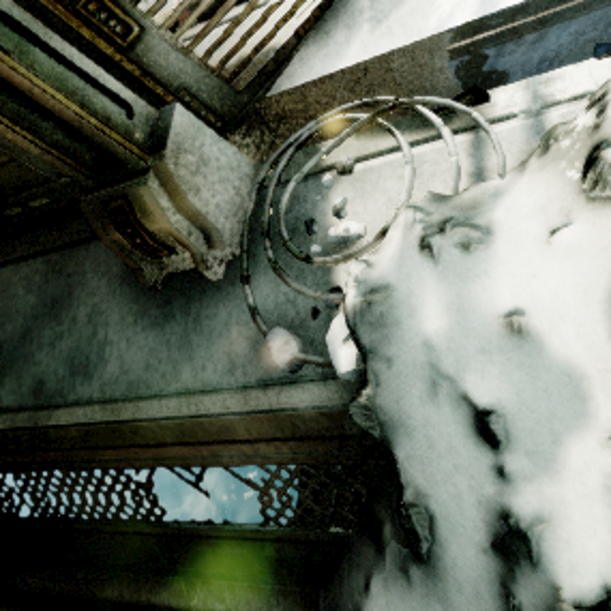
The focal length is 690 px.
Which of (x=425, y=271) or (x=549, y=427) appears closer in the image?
(x=549, y=427)

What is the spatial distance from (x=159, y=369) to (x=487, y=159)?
1.27 meters

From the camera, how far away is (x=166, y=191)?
216cm

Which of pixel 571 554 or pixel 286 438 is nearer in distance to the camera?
pixel 571 554

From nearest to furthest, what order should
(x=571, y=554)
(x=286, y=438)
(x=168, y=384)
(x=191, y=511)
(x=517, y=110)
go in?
(x=571, y=554), (x=517, y=110), (x=286, y=438), (x=168, y=384), (x=191, y=511)

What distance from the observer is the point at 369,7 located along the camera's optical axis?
2.40 metres

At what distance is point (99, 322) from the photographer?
8.68 ft

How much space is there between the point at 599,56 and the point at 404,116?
60 centimetres

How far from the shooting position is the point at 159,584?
2635mm

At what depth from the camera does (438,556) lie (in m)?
1.71

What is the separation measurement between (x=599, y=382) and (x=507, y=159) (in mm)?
696

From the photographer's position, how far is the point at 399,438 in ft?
5.60

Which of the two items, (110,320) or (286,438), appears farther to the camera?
(110,320)

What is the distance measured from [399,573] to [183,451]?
0.81 metres

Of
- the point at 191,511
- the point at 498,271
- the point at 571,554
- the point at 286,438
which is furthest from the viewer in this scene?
the point at 191,511

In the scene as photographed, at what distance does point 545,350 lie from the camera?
5.01 ft

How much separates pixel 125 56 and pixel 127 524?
1.66m

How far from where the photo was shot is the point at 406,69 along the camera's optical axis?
7.19ft

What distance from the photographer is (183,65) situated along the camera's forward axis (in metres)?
2.31

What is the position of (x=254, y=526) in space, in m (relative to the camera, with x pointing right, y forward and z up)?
(-0.16, 2.31, -0.69)

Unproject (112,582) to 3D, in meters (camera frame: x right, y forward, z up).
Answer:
(-0.73, 2.77, -1.03)

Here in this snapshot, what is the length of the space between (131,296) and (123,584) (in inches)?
42.5

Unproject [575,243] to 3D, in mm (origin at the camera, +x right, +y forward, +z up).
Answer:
(599, 1509, 145)
